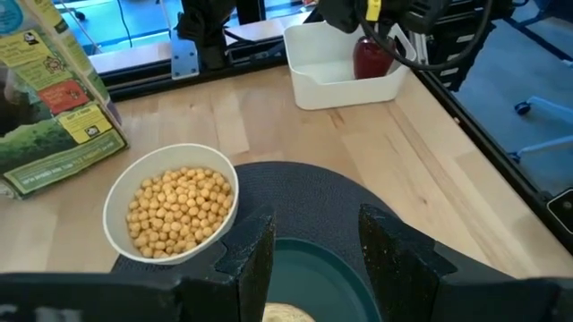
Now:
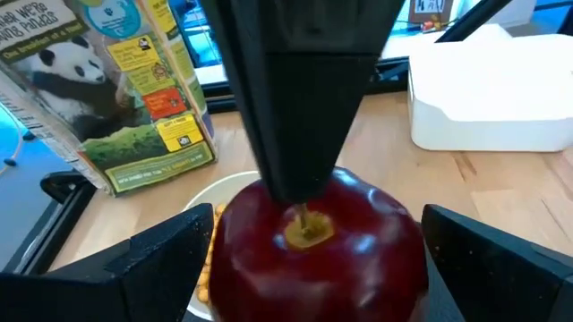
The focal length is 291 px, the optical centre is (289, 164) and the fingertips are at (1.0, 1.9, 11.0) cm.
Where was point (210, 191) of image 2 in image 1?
[128, 175]
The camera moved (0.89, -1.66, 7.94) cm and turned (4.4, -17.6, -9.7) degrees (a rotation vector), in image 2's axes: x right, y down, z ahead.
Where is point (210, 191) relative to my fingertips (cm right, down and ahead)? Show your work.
Match in image 1: (128, 175)
Lens distortion: small, but the point shifts too little to triangulate reliably
Estimated depth: about 31.6 cm
Right of the camera = (x - centre x) * depth / focal length = (210 - 289) * 31.6 / 291 = -8.6 cm
Down from the camera = (y - centre y) * depth / focal length = (191 - 164) * 31.6 / 291 = 2.9 cm
From the fingertips = (right, down, depth) - fingertips = (-8.6, 2.9, 31.6) - (1.0, 1.9, 11.0) = (-9.6, 1.0, 20.6) cm
Between the fingers? no
